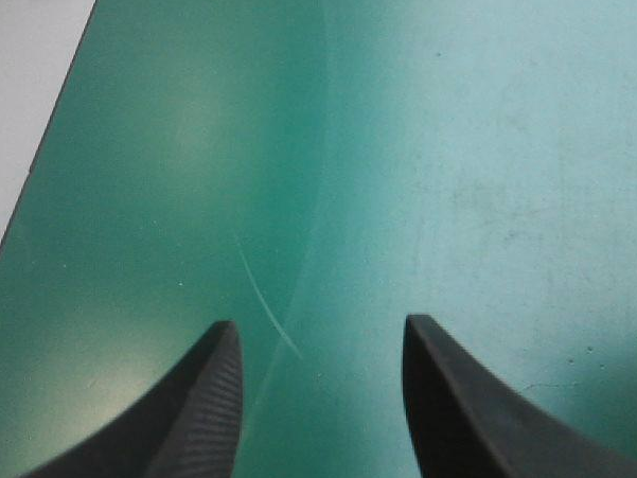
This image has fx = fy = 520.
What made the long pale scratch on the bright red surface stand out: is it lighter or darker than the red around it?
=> Lighter, but the surface is green.
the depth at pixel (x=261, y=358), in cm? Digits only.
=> 32.0
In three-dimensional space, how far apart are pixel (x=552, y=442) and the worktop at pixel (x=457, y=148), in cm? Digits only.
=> 30.6
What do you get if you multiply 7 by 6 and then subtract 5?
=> Thirty-seven
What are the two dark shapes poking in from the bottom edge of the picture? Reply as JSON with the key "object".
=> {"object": "gripper fingers"}
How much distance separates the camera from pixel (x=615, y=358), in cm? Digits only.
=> 31.1
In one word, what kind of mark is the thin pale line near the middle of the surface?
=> Scratch
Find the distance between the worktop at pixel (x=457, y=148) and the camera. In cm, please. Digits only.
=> 35.6
